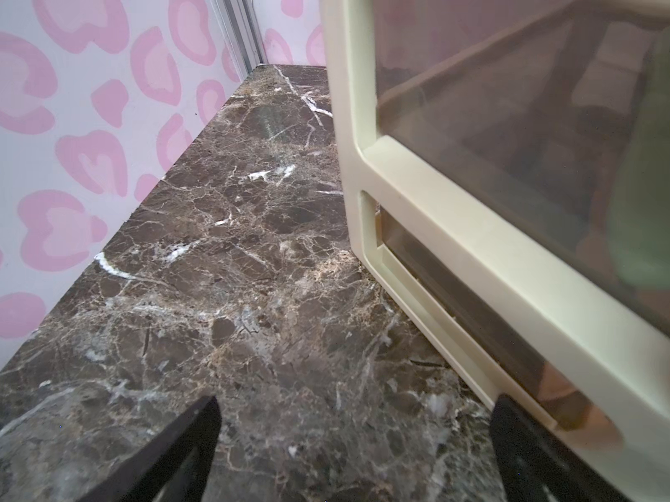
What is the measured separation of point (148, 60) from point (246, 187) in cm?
17.8

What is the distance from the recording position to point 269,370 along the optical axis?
16.7cm

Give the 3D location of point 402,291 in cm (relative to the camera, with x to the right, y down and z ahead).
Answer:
(4.0, 2.2, 16.4)

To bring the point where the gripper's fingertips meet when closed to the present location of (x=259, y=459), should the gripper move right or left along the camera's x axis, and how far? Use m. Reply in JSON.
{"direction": "left", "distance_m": 0.043}

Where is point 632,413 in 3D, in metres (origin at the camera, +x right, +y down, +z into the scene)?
(0.071, 0.036, 0.063)

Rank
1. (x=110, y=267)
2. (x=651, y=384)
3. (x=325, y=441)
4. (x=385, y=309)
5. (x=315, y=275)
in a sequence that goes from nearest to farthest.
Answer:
(x=651, y=384) < (x=325, y=441) < (x=385, y=309) < (x=315, y=275) < (x=110, y=267)

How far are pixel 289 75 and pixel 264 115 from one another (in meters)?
0.086

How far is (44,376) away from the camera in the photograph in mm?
185

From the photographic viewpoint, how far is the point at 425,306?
15.3 centimetres

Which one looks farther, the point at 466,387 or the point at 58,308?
the point at 58,308

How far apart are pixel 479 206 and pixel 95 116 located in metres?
0.330

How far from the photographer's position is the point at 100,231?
0.913 feet

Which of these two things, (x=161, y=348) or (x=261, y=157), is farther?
(x=261, y=157)

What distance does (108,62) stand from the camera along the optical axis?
268 mm

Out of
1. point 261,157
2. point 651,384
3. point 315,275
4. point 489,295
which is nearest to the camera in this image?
point 651,384

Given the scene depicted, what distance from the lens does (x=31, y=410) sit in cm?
17.5

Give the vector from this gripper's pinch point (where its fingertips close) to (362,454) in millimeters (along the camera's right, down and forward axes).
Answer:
(8, 44, 43)

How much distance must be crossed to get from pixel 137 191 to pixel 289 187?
176 mm

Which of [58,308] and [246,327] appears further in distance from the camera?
[58,308]

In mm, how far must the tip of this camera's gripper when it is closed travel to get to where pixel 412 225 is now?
64

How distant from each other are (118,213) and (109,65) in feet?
0.414

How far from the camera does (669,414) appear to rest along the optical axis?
2.22 inches

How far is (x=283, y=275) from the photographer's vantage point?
0.656 ft

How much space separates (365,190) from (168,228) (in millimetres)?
190

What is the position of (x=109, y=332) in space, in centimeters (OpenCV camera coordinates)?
(-14.8, 5.0, 19.5)

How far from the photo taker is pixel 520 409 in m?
0.080

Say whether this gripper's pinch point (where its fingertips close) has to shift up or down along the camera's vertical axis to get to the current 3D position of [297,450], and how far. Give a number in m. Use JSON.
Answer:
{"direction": "down", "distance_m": 0.044}
